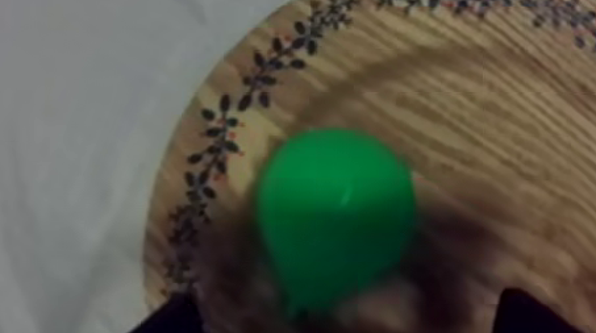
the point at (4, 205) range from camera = 0.327 m
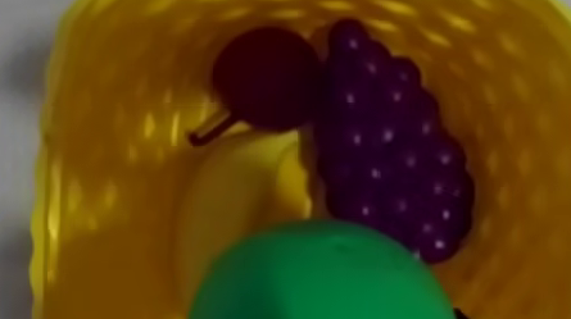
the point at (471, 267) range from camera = 0.214 m
